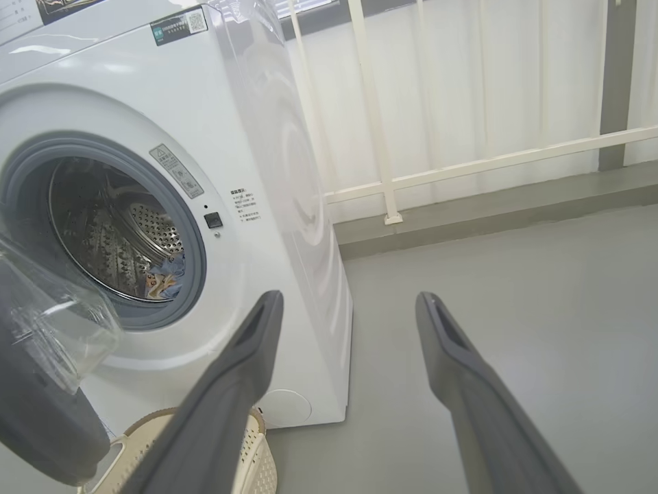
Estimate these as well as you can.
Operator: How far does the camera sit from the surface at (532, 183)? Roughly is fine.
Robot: 1.46 m.
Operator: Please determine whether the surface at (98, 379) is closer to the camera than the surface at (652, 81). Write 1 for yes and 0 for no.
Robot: 1
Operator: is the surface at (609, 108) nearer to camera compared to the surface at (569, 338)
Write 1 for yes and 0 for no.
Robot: 0
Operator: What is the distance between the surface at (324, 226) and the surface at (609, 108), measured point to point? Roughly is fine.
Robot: 1.23 m.
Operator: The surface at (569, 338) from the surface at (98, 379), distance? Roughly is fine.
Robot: 1.00 m.
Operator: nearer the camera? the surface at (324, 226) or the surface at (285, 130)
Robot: The surface at (285, 130).
